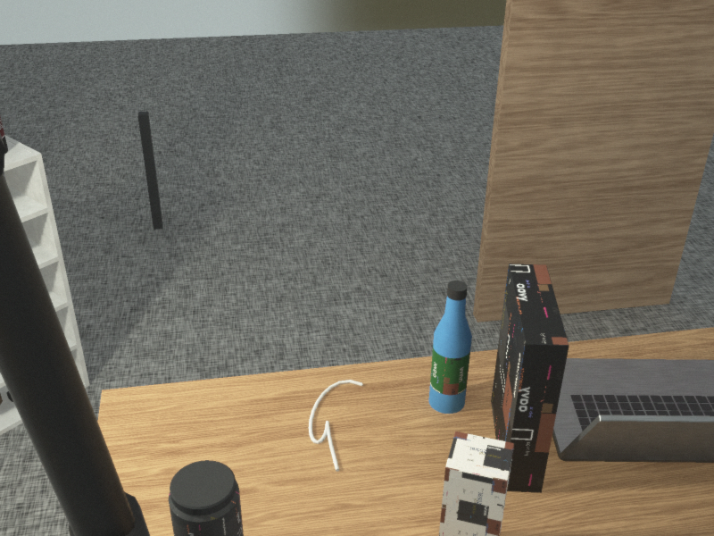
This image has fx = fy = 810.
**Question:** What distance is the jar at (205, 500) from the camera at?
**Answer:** 97 cm

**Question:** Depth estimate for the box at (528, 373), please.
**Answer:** 107 cm

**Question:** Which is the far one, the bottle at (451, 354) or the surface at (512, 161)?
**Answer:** the surface at (512, 161)

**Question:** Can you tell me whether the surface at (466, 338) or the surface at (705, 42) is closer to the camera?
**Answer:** the surface at (466, 338)

